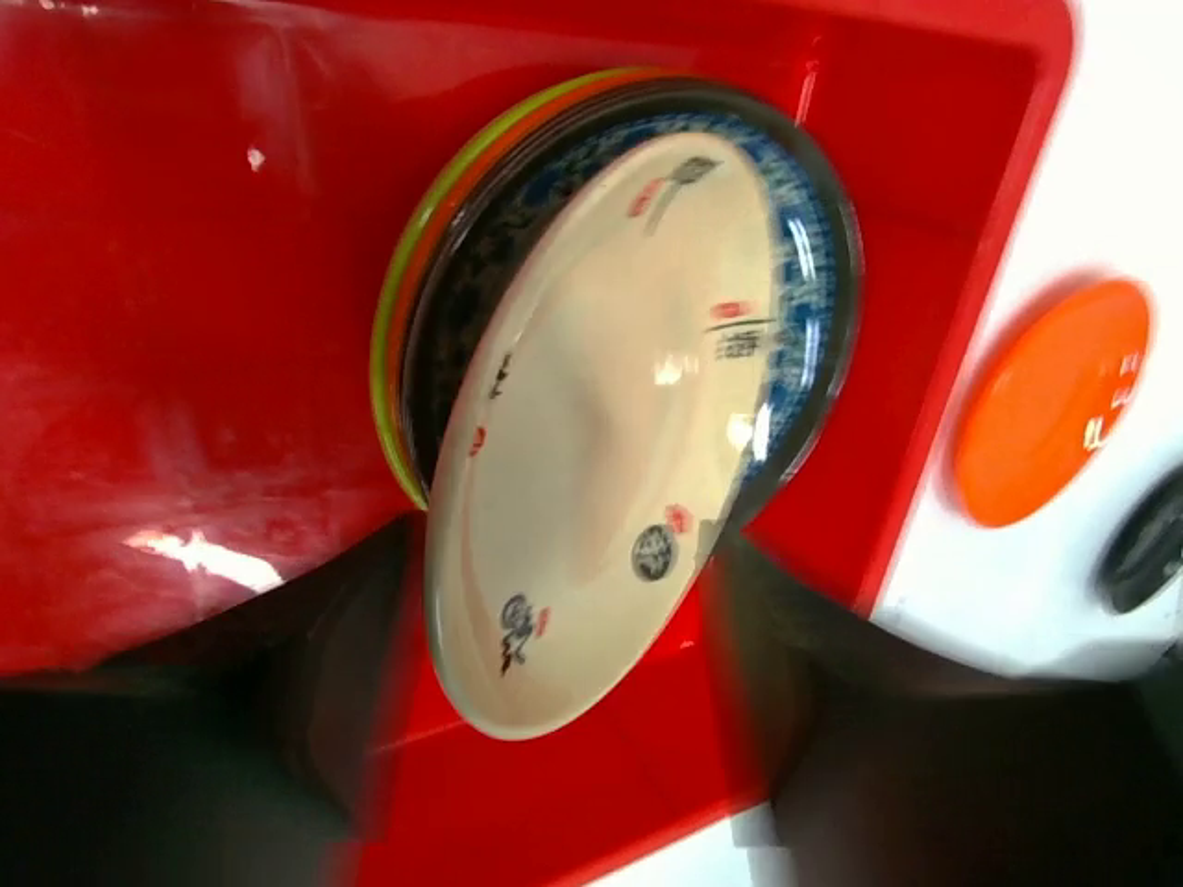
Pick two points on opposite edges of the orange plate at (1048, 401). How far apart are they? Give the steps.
Real size ~ 14.7 cm
Edge pixels: (968, 513), (1135, 284)
Apparent size = sqrt((1135 - 968)**2 + (513 - 284)**2) = 283 px
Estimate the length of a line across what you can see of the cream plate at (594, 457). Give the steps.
Real size ~ 13.5 cm
Edge pixels: (482, 729), (719, 137)
Apparent size = sqrt((719 - 482)**2 + (729 - 137)**2) = 638 px
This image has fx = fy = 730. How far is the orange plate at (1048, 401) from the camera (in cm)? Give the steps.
Depth = focal length * real size / apparent size = 730 * 14.7 / 283 = 37.9 cm
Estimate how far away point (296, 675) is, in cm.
8.7
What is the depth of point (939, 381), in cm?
21.9
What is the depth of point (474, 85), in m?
0.182
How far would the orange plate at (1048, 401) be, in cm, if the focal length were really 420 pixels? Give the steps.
Depth = focal length * real size / apparent size = 420 * 14.7 / 283 = 21.8 cm
